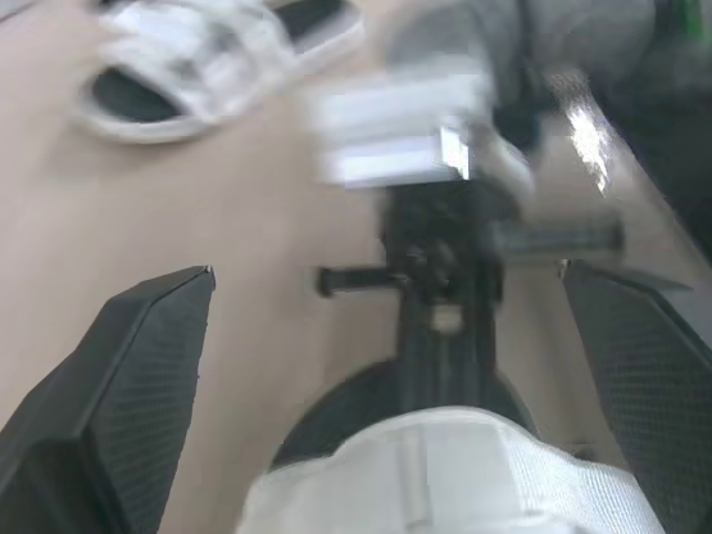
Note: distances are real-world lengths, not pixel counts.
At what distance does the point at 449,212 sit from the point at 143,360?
12.4 centimetres

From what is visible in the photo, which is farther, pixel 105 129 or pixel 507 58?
pixel 105 129

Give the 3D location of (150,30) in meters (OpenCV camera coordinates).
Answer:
(-0.137, -0.158, 0.327)

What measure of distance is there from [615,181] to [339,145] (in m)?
0.246

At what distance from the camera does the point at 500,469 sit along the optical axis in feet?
0.402

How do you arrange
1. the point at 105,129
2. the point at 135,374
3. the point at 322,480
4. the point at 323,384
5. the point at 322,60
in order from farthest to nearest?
the point at 322,60 → the point at 105,129 → the point at 323,384 → the point at 322,480 → the point at 135,374

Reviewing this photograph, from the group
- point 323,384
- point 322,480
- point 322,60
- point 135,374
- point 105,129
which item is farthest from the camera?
point 322,60

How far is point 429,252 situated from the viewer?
17.7 centimetres

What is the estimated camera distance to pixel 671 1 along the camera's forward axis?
23.7cm

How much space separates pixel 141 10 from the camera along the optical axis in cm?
34.4

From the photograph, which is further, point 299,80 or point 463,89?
point 299,80

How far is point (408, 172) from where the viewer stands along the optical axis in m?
0.140

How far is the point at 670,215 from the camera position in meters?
0.295

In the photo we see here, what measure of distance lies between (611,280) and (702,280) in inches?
8.52

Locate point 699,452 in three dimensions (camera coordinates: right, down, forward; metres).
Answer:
(0.044, 0.024, 0.066)

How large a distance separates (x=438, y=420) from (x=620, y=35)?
0.204 meters

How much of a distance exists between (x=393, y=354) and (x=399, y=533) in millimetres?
110

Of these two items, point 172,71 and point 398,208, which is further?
point 172,71

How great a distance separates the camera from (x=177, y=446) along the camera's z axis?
81mm

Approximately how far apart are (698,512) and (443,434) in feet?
0.230

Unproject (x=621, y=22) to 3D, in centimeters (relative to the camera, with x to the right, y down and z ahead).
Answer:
(12.1, -11.2, 22.9)

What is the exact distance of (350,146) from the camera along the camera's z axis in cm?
13.9

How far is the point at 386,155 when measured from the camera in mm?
139
